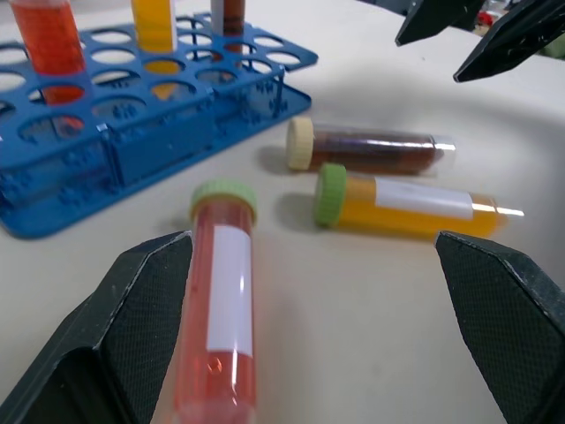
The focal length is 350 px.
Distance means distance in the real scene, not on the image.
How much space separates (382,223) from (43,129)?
0.605 feet

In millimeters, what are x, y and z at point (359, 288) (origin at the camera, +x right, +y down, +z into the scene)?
(39, 36, 173)

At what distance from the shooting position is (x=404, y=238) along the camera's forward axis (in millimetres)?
204

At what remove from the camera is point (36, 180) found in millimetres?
193

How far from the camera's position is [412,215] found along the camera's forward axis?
0.193 meters

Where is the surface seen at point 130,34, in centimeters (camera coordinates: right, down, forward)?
(-11.7, -14.0, 26.9)

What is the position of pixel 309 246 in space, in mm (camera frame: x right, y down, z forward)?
(15, 17, 191)

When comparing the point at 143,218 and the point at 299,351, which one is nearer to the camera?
the point at 299,351

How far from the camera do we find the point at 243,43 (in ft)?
0.947

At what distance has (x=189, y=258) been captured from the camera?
9.8 centimetres

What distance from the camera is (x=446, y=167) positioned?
254mm

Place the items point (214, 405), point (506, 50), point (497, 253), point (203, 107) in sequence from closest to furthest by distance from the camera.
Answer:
point (497, 253) → point (214, 405) → point (506, 50) → point (203, 107)

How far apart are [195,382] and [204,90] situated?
16.8 centimetres

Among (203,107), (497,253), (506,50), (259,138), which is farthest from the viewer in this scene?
(259,138)

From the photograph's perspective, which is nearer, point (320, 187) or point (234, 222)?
point (234, 222)

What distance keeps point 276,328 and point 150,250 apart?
0.090 metres

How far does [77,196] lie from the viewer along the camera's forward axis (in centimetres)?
19.3

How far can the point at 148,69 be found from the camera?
0.774ft

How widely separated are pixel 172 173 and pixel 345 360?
152mm

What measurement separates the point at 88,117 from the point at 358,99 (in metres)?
0.237

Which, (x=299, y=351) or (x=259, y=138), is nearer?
(x=299, y=351)

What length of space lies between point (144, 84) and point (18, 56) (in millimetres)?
101

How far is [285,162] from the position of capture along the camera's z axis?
0.816ft
